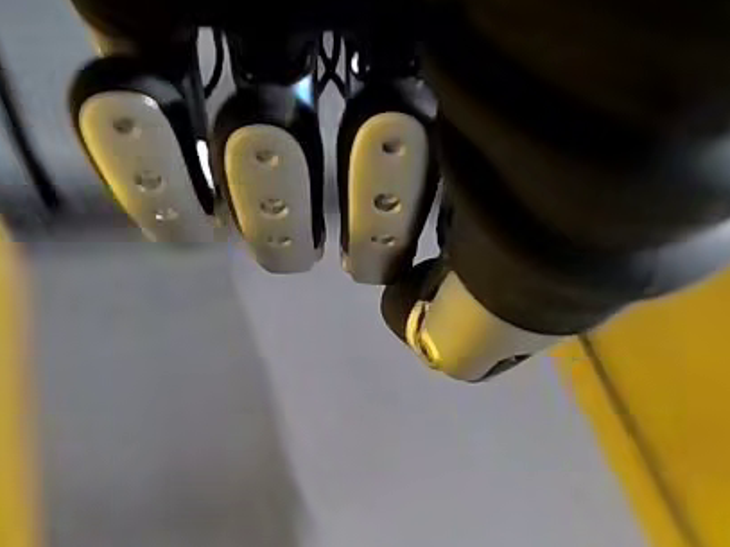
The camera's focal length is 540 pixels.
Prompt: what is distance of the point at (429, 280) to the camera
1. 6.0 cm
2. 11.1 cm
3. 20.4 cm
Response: 2

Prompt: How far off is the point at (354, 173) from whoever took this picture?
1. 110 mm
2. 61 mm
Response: 1

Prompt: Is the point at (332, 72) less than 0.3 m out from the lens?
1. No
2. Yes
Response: 2

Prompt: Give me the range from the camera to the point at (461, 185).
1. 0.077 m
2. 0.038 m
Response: 1

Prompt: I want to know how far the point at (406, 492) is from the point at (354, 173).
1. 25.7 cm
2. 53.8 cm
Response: 2

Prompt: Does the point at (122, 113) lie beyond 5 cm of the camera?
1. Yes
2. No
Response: 1

